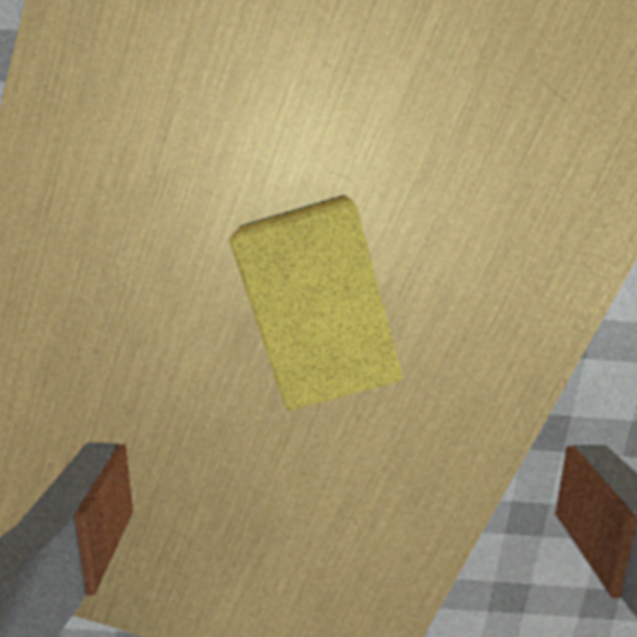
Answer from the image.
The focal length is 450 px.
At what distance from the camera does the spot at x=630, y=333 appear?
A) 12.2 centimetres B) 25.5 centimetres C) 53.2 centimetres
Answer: B
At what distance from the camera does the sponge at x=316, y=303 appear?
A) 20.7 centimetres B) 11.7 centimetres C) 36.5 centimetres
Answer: A
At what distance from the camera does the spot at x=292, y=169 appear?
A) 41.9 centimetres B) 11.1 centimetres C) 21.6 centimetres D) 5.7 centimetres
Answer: C
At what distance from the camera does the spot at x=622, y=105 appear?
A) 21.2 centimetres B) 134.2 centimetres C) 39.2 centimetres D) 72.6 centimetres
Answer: A
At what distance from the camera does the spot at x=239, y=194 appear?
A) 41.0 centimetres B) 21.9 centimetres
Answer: B
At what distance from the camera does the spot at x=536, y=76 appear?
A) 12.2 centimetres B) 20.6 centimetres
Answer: B
